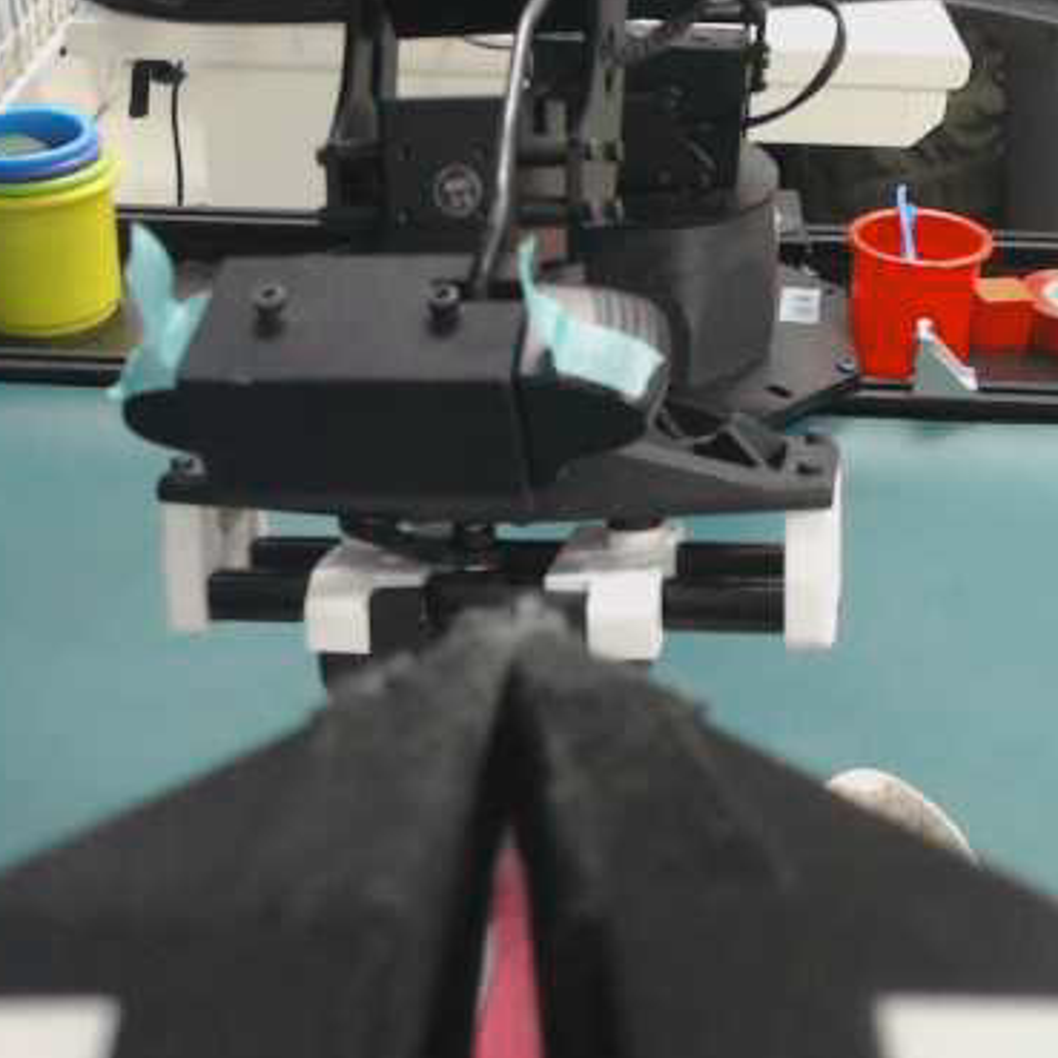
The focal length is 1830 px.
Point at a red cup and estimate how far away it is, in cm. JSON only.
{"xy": [921, 282], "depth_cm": 80.0}
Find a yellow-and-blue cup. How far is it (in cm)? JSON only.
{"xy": [30, 216], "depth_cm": 81.1}
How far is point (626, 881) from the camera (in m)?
0.070
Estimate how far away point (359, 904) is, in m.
0.068
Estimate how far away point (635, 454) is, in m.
0.326
